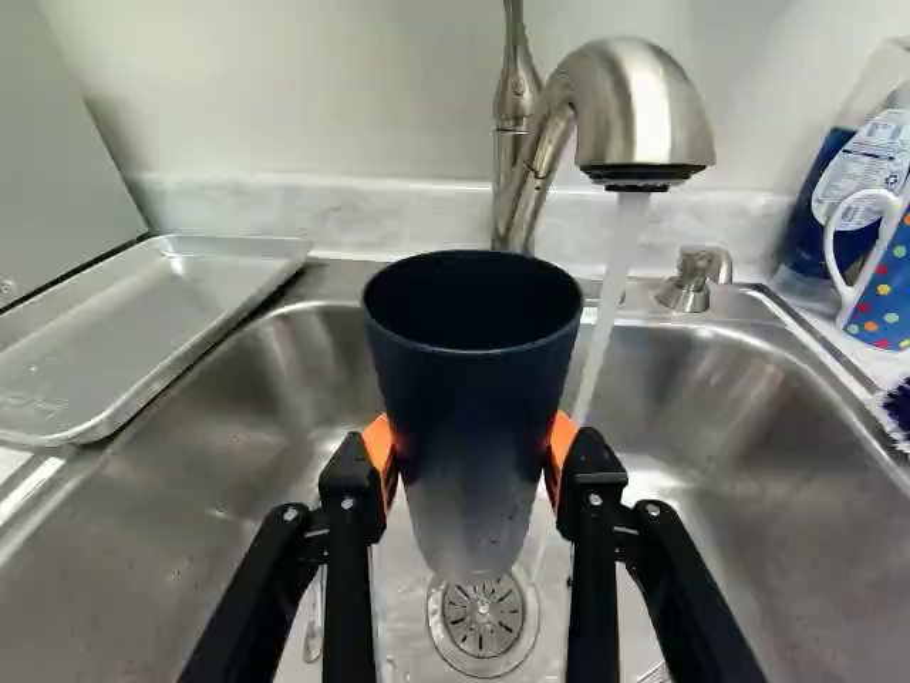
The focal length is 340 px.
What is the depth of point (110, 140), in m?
0.415
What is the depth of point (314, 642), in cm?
29.3
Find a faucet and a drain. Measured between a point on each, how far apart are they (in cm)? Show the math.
Faucet: at (630, 100), depth ≈ 12.3 cm
Drain: at (485, 625), depth ≈ 31.3 cm
Offset across the image ≈ 35.3 cm
Depth offset = 31.3 - 12.3 = 19.0 cm
Straight-line distance = sqrt(offset across the image^2 + depth offset^2) = sqrt(35.3^2 + 19.0^2) = 40.1 cm
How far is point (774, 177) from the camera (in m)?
0.364
